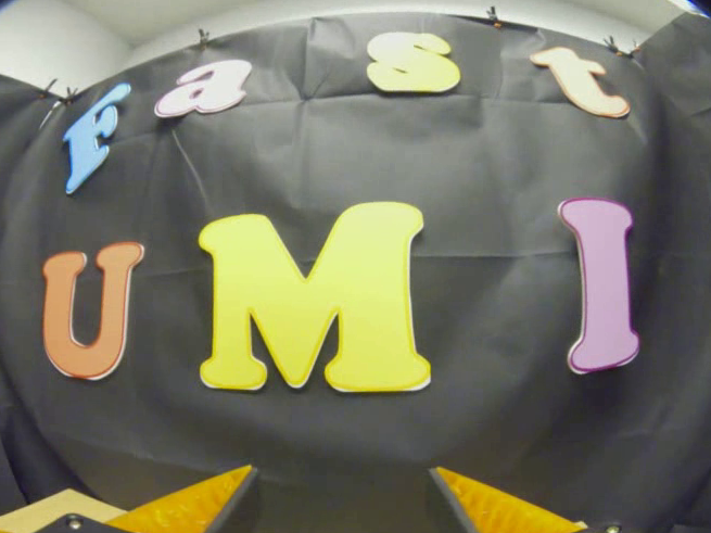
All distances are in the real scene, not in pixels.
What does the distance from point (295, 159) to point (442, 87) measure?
0.344 metres

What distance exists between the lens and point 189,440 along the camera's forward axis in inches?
17.38

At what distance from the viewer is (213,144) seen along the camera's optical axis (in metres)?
0.606

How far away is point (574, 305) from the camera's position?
439 mm

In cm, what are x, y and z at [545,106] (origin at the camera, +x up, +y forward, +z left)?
(38.5, 56.0, -37.8)

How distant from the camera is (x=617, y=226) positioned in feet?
1.515

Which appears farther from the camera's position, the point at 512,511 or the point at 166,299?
the point at 166,299

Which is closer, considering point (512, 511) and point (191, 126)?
point (512, 511)

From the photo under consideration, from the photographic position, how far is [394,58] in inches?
25.26

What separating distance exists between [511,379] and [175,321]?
529 millimetres

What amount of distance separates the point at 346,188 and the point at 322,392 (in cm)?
35.9

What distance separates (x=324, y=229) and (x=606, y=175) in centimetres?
51.8

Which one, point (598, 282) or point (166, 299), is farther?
point (166, 299)

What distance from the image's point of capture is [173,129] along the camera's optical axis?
0.637 metres

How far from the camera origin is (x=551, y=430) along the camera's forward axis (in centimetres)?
40.5

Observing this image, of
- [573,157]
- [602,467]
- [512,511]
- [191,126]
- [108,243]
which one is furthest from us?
[191,126]

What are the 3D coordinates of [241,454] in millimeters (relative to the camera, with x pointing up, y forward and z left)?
(-314, 430, 173)

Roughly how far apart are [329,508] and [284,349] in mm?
293

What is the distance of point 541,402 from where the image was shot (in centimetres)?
41.5

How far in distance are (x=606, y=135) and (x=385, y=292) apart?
22.71 inches

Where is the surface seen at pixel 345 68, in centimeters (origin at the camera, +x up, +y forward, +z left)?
(49.4, 64.5, 1.7)

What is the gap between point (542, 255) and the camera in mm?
471

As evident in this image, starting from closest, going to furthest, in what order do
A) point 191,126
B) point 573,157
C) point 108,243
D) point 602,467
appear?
point 602,467 → point 573,157 → point 108,243 → point 191,126
